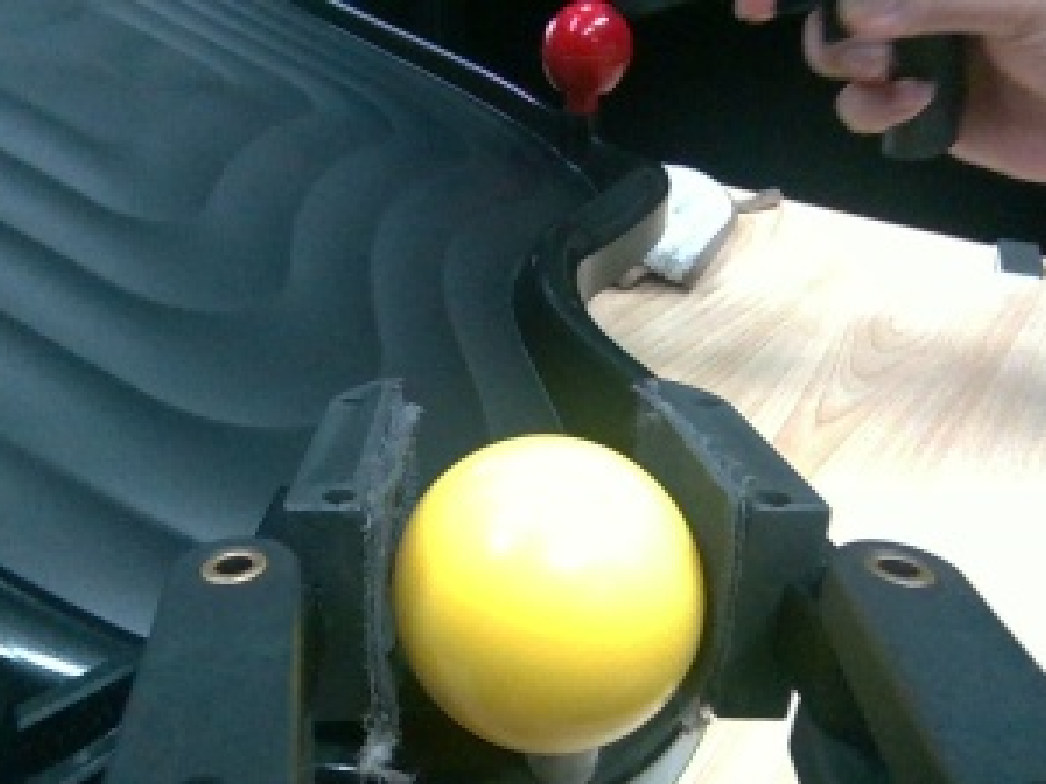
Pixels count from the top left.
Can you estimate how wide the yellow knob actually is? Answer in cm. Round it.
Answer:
roughly 3 centimetres
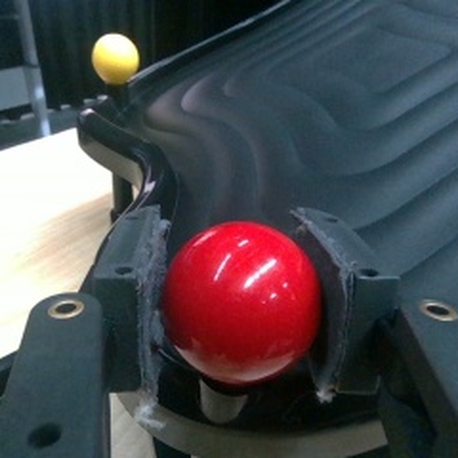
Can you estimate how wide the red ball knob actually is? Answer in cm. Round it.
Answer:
roughly 3 centimetres
